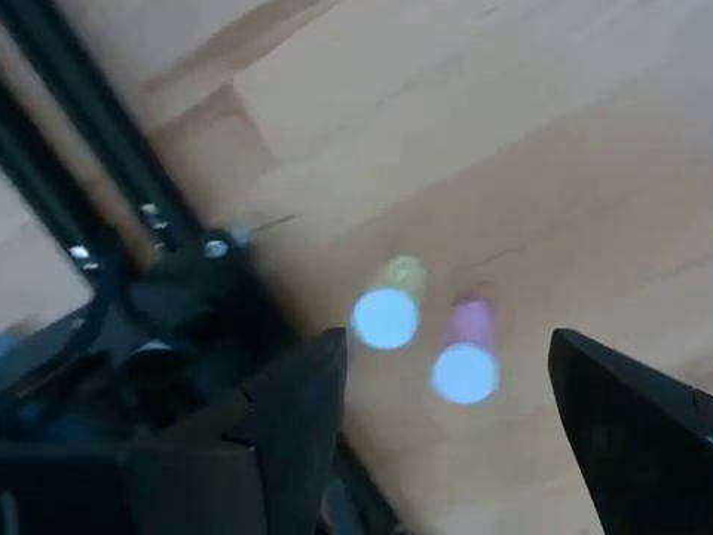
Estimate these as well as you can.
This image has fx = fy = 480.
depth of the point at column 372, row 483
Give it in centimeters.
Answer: 31.1 centimeters
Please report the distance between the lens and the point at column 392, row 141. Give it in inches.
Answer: 9.4 inches
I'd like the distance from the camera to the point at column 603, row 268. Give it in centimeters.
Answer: 23.2 centimeters
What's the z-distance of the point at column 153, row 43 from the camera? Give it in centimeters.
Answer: 25.3 centimeters
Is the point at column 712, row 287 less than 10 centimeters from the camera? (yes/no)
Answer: no
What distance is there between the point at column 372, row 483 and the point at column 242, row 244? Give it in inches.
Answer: 6.8 inches
